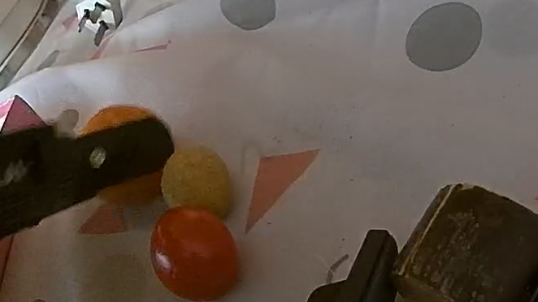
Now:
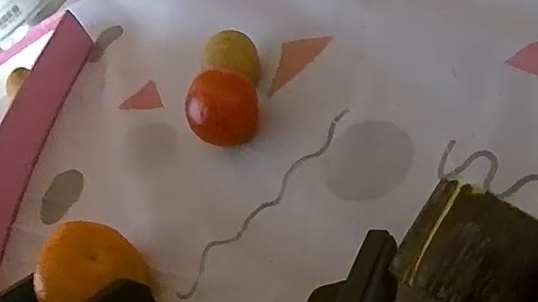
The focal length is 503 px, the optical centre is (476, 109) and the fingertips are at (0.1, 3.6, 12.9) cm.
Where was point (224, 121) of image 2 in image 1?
[196, 274]
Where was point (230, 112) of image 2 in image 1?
[201, 264]
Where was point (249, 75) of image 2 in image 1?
[220, 210]
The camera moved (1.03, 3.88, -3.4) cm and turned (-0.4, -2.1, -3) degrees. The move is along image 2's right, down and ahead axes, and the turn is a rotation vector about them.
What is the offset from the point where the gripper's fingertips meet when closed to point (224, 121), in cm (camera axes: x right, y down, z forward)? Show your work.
Match in image 1: (196, 274)
Lens distortion: too large to triangulate
Estimated depth ≈ 15.9 cm
Right of the camera ≈ -8.8 cm
Down from the camera ≈ 0.4 cm
Offset = (right, down, depth) − fingertips = (-8.8, 0.4, 15.9) − (0.1, 3.6, 12.9) = (-8.9, -3.2, 3.0) cm
Between the fingers? no
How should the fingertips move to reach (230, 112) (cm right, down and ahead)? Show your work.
Match in image 1: (201, 264)
Lens distortion: too large to triangulate
Estimated depth ≈ 15.9 cm
Right of the camera ≈ -8.5 cm
Down from the camera ≈ 0.1 cm
Offset = (right, down, depth) − fingertips = (-8.5, 0.1, 15.9) − (0.1, 3.6, 12.9) = (-8.6, -3.5, 3.0) cm
Between the fingers? no
